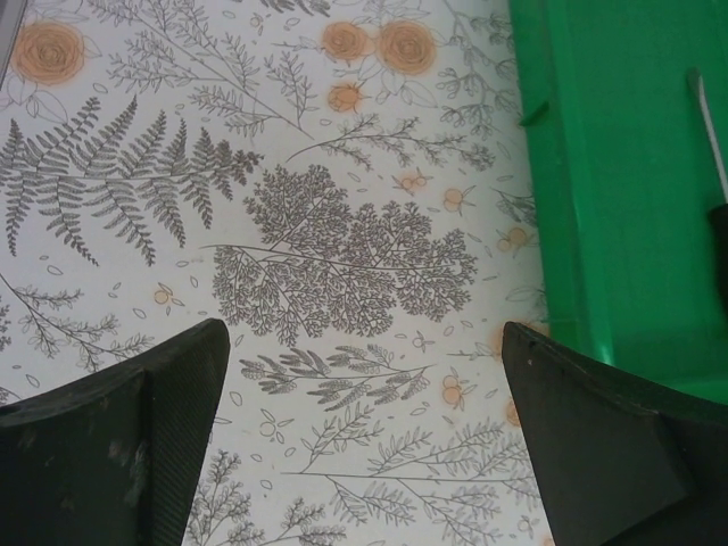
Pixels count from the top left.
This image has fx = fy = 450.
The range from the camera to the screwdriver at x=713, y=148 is 30.6cm.
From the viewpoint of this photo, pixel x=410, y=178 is 27.8cm away.
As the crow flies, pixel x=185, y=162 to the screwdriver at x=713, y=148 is 35.1cm.
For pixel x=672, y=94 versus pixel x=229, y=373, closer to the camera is pixel x=229, y=373.
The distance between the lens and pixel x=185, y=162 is 26.1cm.
